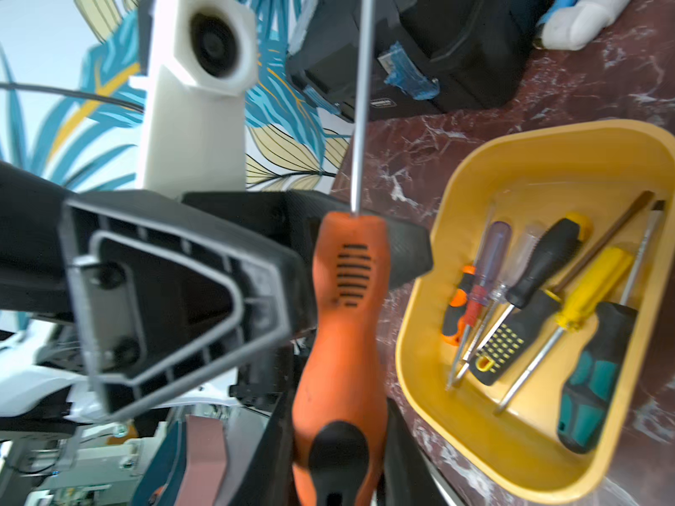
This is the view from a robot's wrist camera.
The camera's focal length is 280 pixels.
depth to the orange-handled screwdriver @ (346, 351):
7 cm
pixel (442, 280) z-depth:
30 cm
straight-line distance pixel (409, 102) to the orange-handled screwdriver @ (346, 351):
43 cm
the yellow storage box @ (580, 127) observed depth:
21 cm
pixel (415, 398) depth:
26 cm
